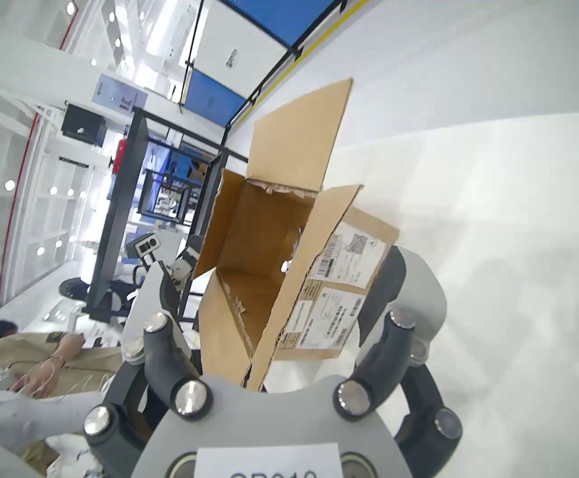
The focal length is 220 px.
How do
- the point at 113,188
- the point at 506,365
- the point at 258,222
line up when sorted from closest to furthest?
the point at 506,365 < the point at 258,222 < the point at 113,188

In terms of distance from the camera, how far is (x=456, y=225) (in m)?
0.257

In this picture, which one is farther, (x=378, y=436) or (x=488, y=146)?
(x=488, y=146)

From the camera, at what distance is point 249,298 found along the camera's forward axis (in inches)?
17.49

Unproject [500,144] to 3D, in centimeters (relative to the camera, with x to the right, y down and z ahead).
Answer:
(25.9, -11.4, 23.0)

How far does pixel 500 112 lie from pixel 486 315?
3.137ft

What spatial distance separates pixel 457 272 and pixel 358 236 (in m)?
0.120

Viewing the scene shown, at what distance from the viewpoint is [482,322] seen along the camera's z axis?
21.5 cm

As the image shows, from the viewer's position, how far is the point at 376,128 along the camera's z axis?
1246mm

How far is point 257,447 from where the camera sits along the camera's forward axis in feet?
0.171

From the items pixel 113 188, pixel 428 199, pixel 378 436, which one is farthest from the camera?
pixel 113 188

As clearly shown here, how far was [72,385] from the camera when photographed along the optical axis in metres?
0.803

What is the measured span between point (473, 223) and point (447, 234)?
31 mm

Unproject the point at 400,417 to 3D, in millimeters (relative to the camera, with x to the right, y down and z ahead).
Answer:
(153, 219, 263)

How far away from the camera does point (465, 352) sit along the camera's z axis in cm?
22.2

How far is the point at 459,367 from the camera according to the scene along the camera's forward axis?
22.4cm

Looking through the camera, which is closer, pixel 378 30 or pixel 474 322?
pixel 474 322

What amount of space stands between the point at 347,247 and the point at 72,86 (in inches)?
168.93

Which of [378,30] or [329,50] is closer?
[378,30]

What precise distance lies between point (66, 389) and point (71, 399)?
18.08 inches

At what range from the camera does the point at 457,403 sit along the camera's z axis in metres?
0.217

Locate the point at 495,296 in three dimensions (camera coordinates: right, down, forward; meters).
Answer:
(0.224, 0.056, 0.211)

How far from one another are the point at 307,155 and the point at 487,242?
229 millimetres
